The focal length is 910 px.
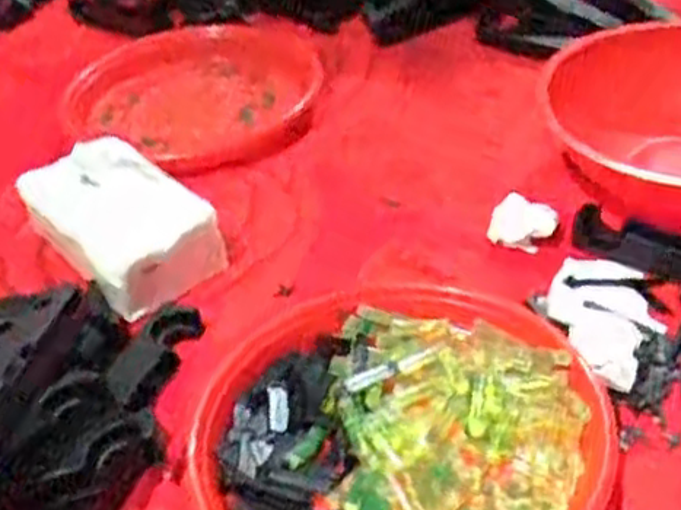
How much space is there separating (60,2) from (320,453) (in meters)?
0.86

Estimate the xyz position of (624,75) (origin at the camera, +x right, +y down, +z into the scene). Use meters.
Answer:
(0.293, -0.186, 0.921)

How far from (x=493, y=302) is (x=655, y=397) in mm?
124

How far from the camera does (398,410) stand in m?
0.58

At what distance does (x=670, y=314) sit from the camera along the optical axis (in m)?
0.64

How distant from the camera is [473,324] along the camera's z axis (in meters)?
0.63

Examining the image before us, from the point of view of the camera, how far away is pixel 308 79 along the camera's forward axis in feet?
3.04

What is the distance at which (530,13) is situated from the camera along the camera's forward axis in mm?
941

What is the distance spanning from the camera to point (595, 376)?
0.59 meters

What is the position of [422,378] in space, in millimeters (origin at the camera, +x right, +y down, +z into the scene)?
(54, 82, 598)

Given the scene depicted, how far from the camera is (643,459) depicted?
548 mm

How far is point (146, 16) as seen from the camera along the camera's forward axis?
1.07 m

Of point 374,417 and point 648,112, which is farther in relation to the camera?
point 648,112

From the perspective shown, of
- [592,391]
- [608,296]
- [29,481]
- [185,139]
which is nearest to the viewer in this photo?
[29,481]

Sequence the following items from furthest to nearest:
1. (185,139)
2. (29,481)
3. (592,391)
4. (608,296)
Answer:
(185,139) → (608,296) → (592,391) → (29,481)

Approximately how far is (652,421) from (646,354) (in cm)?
5.6

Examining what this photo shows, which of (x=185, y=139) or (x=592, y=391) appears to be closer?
(x=592, y=391)

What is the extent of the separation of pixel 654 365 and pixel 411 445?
0.18 meters

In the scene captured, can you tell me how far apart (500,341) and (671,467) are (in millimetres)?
136

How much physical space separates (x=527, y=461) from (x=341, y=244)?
0.880 feet

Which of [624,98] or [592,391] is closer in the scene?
[592,391]

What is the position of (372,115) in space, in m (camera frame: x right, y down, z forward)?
(0.031, -0.133, 0.864)

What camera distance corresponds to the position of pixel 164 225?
701 mm
